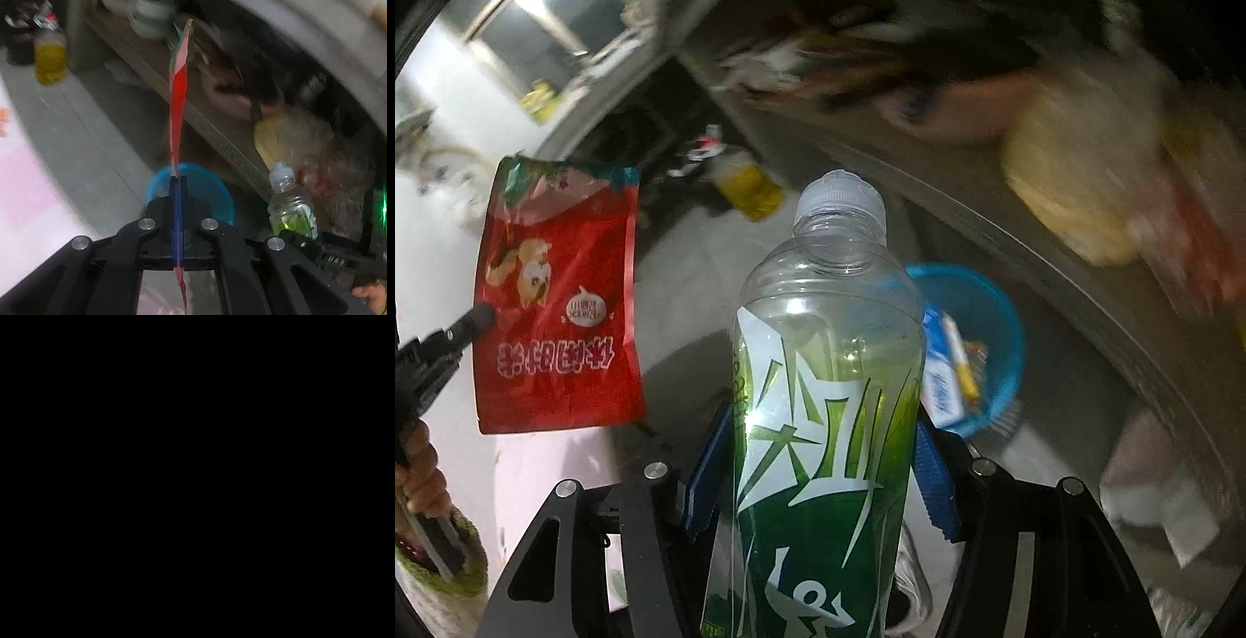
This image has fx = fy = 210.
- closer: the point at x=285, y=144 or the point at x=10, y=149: point at x=10, y=149
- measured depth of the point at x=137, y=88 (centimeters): 103
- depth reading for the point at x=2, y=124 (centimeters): 21
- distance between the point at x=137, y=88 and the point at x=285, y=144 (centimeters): 81
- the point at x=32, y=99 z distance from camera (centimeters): 74
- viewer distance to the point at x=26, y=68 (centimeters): 80
